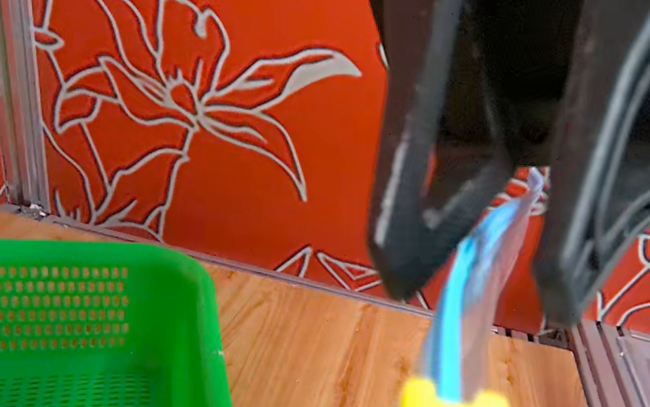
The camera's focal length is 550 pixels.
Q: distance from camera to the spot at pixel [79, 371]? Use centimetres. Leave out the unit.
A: 49.2
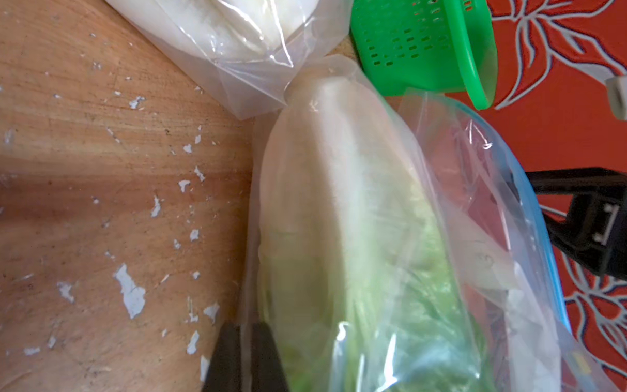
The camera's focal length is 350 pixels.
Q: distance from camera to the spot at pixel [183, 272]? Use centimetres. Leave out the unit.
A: 15.4
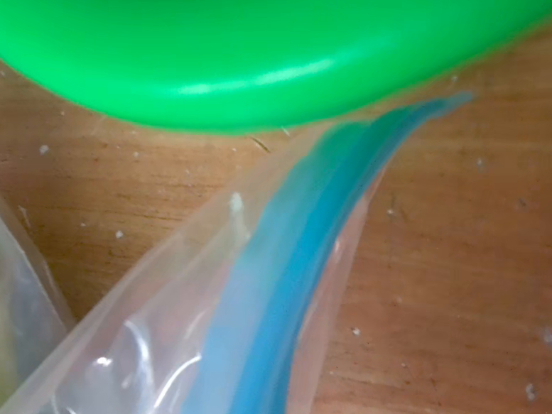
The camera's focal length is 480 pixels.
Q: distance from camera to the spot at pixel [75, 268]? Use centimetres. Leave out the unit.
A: 17.7
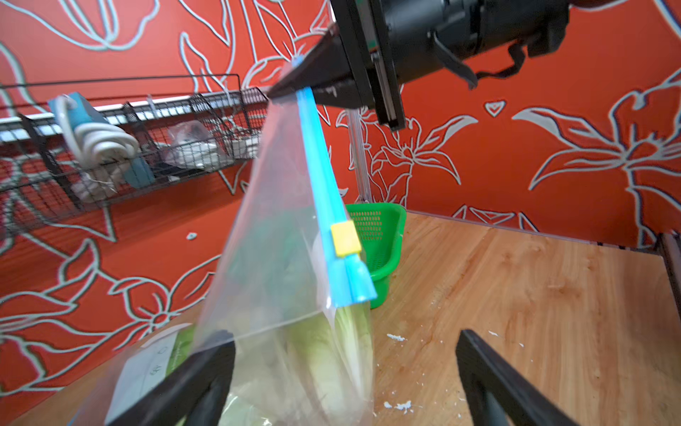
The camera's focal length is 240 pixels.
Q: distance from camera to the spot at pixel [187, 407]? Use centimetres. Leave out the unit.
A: 6.9
